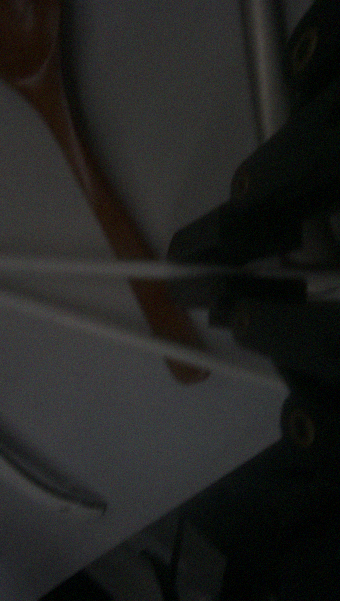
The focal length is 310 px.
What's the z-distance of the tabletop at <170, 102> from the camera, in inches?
4 inches
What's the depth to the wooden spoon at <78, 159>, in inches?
4 inches
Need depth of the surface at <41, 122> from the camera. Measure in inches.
4 inches
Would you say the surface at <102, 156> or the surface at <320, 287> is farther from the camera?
the surface at <102, 156>
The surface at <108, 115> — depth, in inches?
4 inches
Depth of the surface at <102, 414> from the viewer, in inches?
6 inches
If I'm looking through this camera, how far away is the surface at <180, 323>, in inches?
5 inches
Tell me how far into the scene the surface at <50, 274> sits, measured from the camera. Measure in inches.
5 inches
